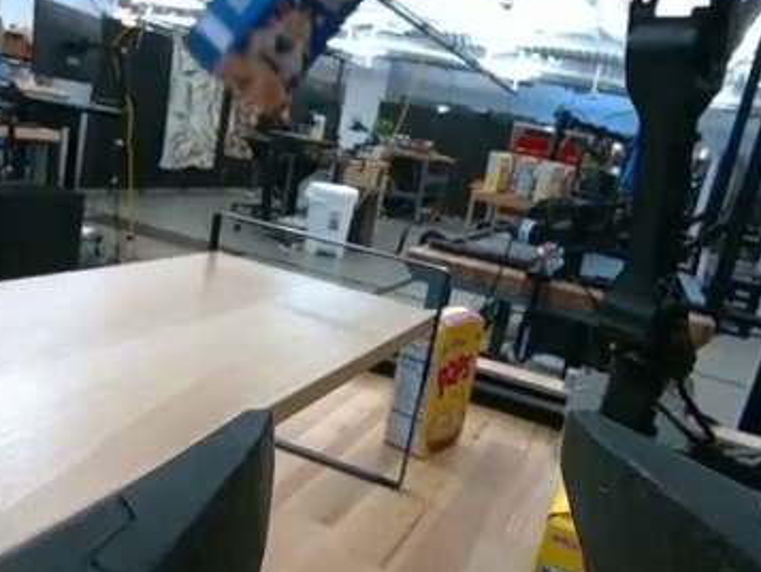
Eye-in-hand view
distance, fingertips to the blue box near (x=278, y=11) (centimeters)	40
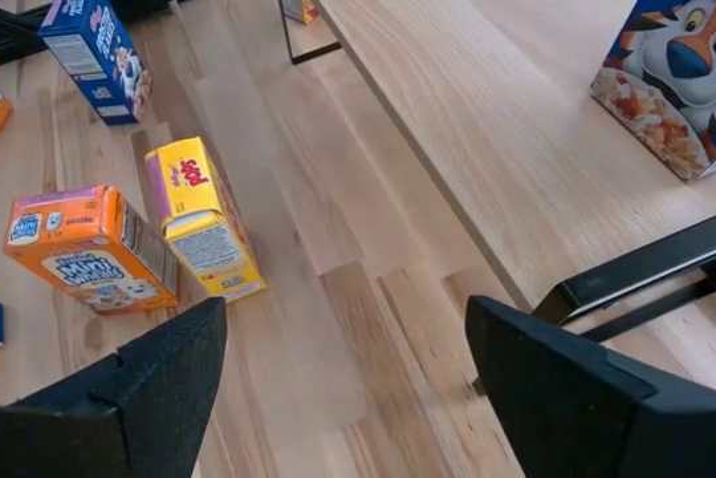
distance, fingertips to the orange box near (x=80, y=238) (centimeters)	23
